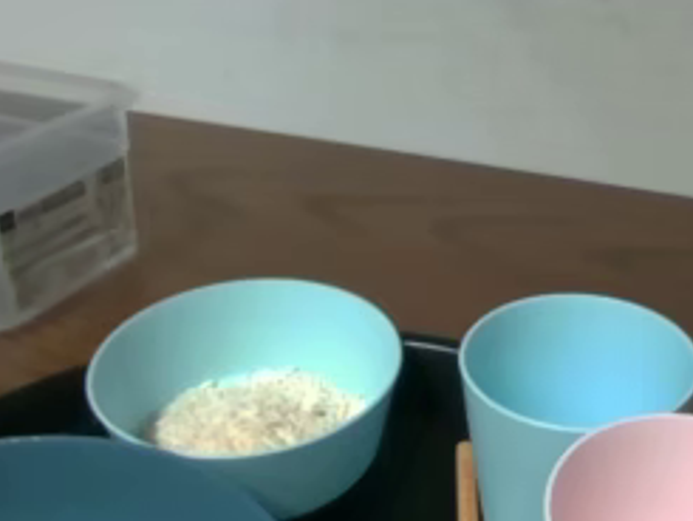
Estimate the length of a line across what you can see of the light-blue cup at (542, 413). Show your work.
Actual size ≈ 8.1 cm
Edge pixels: (481, 494), (627, 302)
Size in the image = √((627 − 481)² + (494 − 302)²) = 241 px
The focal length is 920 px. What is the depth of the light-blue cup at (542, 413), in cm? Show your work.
Distance from the camera = focal length × actual size / size in the image = 920 × 8.1 / 241 = 30.9 cm
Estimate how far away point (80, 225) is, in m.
0.479
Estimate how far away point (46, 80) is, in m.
0.525
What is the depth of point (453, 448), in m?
0.380
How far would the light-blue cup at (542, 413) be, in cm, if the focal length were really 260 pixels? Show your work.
Distance from the camera = focal length × actual size / size in the image = 260 × 8.1 / 241 = 8.7 cm
